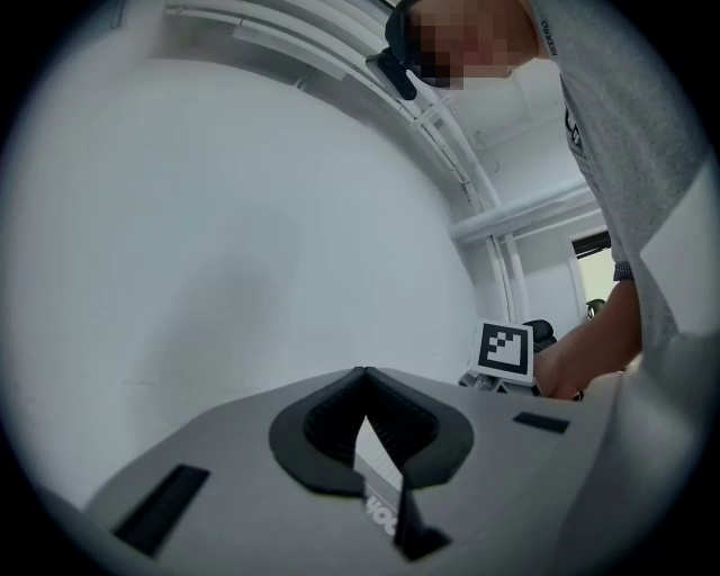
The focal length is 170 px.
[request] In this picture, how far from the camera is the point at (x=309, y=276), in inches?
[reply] approx. 19.2 in
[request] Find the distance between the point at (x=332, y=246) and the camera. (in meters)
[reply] approx. 0.559 m
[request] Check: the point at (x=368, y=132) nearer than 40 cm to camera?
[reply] no
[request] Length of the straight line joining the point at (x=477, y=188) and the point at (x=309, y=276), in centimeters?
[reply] approx. 167.5 cm
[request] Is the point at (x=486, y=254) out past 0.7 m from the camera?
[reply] yes
